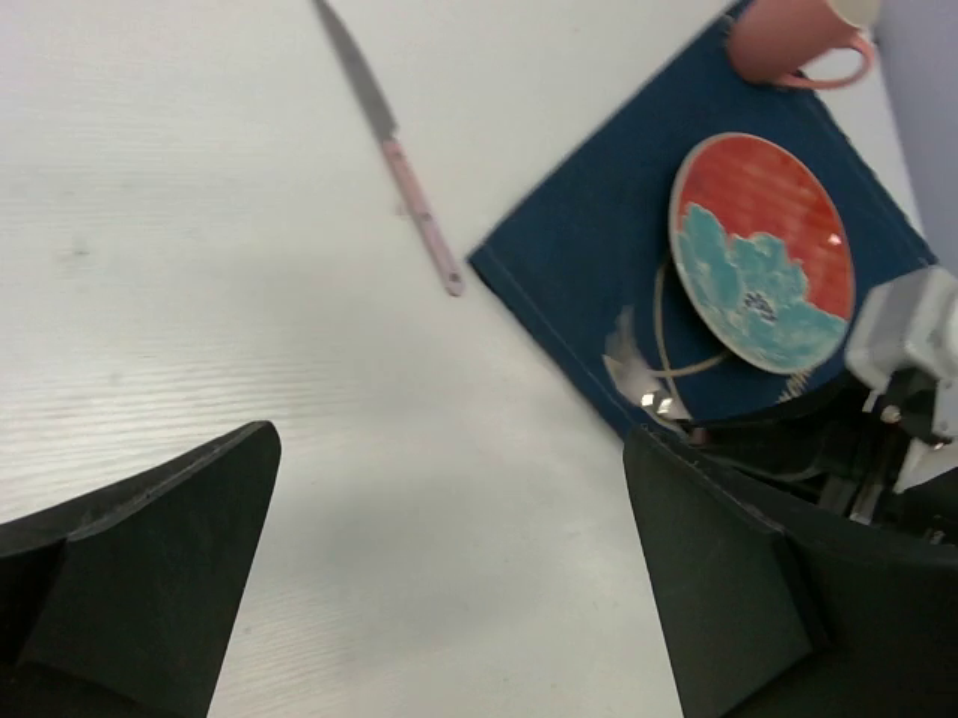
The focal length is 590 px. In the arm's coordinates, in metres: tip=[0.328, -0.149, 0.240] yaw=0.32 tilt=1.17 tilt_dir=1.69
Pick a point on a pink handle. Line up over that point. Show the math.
Pink handle: pixel (434, 240)
Spot straight below the gripper: (305, 477)
Error right in the image ~ 0.073 m
Error up in the image ~ 0.161 m
Image right, in the arm's axes = (cos(yaw), sin(yaw)) = (cos(0.32), sin(0.32)) = (0.949, 0.315)
Image up, in the arm's axes = (-sin(yaw), cos(yaw)) = (-0.315, 0.949)
Move = error right * image right + error up * image up = 0.073 * (0.949, 0.315) + 0.161 * (-0.315, 0.949) = (0.019, 0.176) m
Target = tip + move = (0.328, -0.149) + (0.019, 0.176) = (0.347, 0.027) m
Distance to move = sqrt(0.019**2 + 0.176**2) = 0.177 m
Lined up before moving (within 0.02 m)? 0.177 >= 0.02, so no
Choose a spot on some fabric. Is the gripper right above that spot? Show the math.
Fabric: pixel (580, 250)
Spot straight below the gripper: (305, 477)
Error right in the image ~ 0.191 m
Error up in the image ~ 0.175 m
Image right, in the arm's axes = (cos(yaw), sin(yaw)) = (cos(0.32), sin(0.32)) = (0.949, 0.315)
Image up, in the arm's axes = (-sin(yaw), cos(yaw)) = (-0.315, 0.949)
Move = error right * image right + error up * image up = 0.191 * (0.949, 0.315) + 0.175 * (-0.315, 0.949) = (0.126, 0.226) m
Target = tip + move = (0.328, -0.149) + (0.126, 0.226) = (0.454, 0.077) m
Distance to move = sqrt(0.126**2 + 0.226**2) = 0.259 m
Lined up (within 0.02 m)? 0.259 >= 0.02, so no
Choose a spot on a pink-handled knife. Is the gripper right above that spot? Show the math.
Pink-handled knife: pixel (364, 83)
Spot straight below the gripper: (305, 477)
Error right in the image ~ 0.019 m
Error up in the image ~ 0.269 m
Image right, in the arm's axes = (cos(yaw), sin(yaw)) = (cos(0.32), sin(0.32)) = (0.949, 0.315)
Image up, in the arm's axes = (-sin(yaw), cos(yaw)) = (-0.315, 0.949)
Move = error right * image right + error up * image up = 0.019 * (0.949, 0.315) + 0.269 * (-0.315, 0.949) = (-0.067, 0.261) m
Target = tip + move = (0.328, -0.149) + (-0.067, 0.261) = (0.261, 0.112) m
Distance to move = sqrt((-0.067)**2 + 0.261**2) = 0.269 m
Lined up (within 0.02 m)? 0.269 >= 0.02, so no
